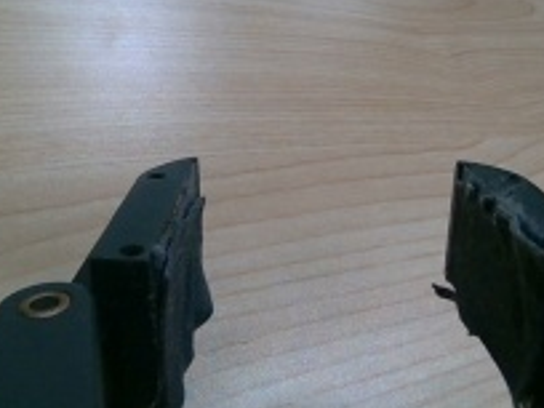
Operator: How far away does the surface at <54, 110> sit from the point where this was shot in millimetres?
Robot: 155 mm from the camera.
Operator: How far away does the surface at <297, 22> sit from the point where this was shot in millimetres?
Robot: 222 mm from the camera.
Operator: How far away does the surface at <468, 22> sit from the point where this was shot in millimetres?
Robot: 266 mm from the camera.
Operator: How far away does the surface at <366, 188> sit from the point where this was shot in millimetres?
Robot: 172 mm from the camera.
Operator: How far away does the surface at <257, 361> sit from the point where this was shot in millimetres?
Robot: 126 mm from the camera.
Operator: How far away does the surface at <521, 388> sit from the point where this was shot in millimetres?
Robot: 81 mm from the camera.
